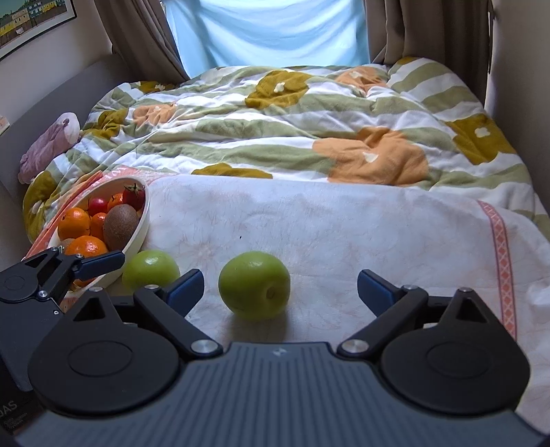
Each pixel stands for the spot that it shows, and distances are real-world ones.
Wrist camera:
distance the spot at pixel (401, 194) and the spot at pixel (366, 314)
No need to be exact. Say it as you would aloud.
Answer:
Five inches.
what is distance between the spot at pixel (199, 95) and the spot at pixel (90, 244)
No need to be exact. Say it as you would aloud.
Answer:
Thirty-nine inches.
is the camera less than 10 inches away from the spot at pixel (366, 314)
Write 1 for yes and 0 for no.
Answer:
1
